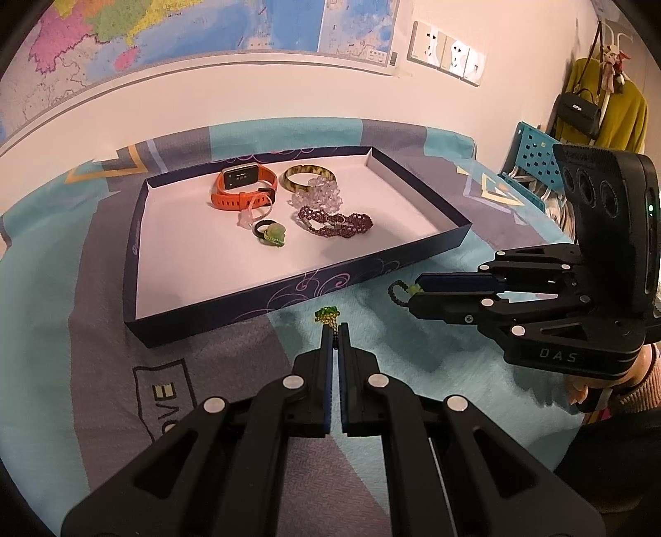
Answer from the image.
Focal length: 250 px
the spot at pixel (177, 197) depth estimate - 233 mm.
the orange watch at (243, 185)-the dark blue tray at (290, 285) closer to camera - The dark blue tray.
distance camera to the blue perforated rack at (532, 153) - 608 mm.
the spot at pixel (440, 184) range from camera - 346 mm.
the spot at pixel (247, 139) distance from viewpoint - 319 mm.
3D distance between the blue perforated rack at (532, 153) and the orange watch at (243, 185) - 912 mm.
